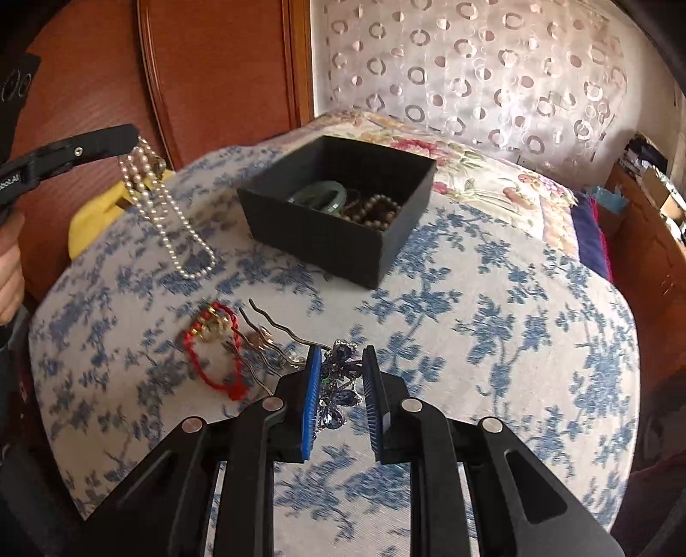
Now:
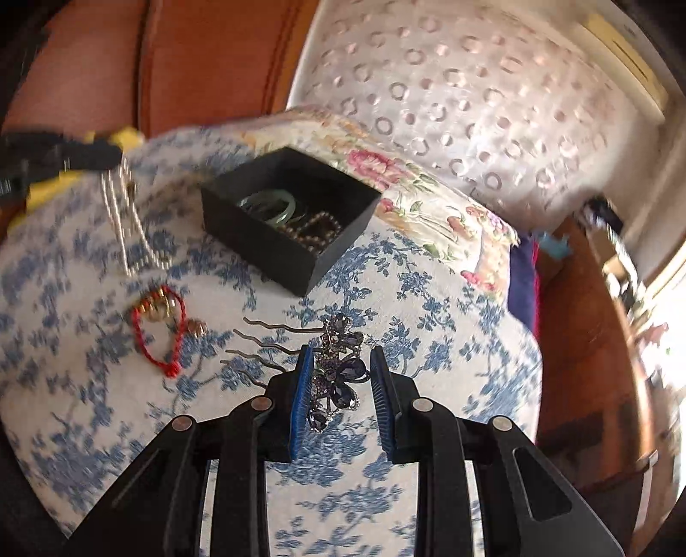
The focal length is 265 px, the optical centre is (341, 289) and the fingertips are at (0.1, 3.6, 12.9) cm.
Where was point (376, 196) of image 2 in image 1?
[430, 164]
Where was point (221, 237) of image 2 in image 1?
[271, 242]
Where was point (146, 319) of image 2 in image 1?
[199, 342]
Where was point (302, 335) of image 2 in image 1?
[381, 332]
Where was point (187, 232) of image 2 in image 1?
[234, 244]
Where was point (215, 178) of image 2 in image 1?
[252, 179]
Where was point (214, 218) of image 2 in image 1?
[260, 221]
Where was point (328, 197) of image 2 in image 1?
[379, 178]
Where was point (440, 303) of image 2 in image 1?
[525, 271]
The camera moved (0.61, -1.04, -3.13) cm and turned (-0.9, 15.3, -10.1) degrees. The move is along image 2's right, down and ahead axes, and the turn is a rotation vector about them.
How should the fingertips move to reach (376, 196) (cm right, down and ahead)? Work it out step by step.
Match in image 1: (430, 164)
Lens distortion: too large to triangulate
Estimated depth ~ 25.9 cm
Right of the camera ~ 3.6 cm
Down from the camera ~ -9.6 cm
From the fingertips = (right, down, depth) - fingertips = (3.6, -9.6, 25.9) - (0.1, 3.6, 12.9) = (3.5, -13.2, 13.0) cm
Is that point where the fingertips would close? no
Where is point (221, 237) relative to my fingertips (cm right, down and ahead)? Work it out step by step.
Match in image 1: (271, 242)
Lens distortion: too large to triangulate
Estimated depth ~ 22.8 cm
Right of the camera ~ -11.4 cm
Down from the camera ~ -4.9 cm
From the fingertips = (right, down, depth) - fingertips = (-11.4, -4.9, 22.8) - (0.1, 3.6, 12.9) = (-11.5, -8.5, 9.9) cm
Is that point where the fingertips would close? no
